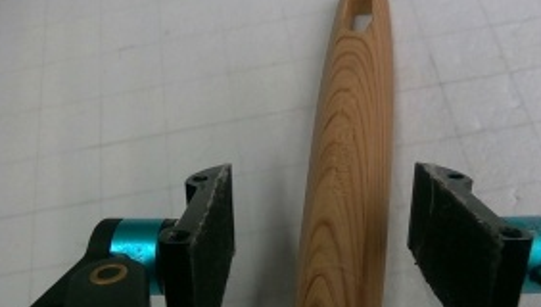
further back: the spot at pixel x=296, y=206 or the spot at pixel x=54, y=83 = The spot at pixel x=54, y=83
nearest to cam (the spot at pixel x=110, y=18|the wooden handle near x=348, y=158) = The wooden handle near x=348, y=158
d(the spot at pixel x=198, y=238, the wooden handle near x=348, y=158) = 5.5 cm
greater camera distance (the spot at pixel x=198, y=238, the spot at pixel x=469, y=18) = The spot at pixel x=469, y=18
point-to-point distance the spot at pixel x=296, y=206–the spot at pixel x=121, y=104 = 7.5 cm
